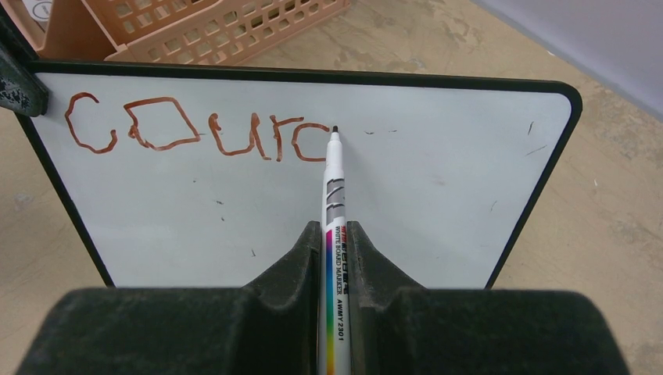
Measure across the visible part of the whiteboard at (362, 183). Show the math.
Physical size ≈ 29.5 cm
Endpoints: (49, 173), (540, 189)
Size in the image = √((540 - 49)² + (189 - 173)²) = 491 px
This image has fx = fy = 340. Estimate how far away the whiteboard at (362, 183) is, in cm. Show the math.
Distance = focal length × physical size / size in the image = 340 × 29.5 / 491 = 20.4 cm
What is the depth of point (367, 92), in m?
0.177
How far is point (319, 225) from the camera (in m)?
0.136
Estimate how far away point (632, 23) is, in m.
0.406
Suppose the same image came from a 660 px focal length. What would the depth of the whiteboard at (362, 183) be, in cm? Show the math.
Distance = focal length × physical size / size in the image = 660 × 29.5 / 491 = 39.7 cm
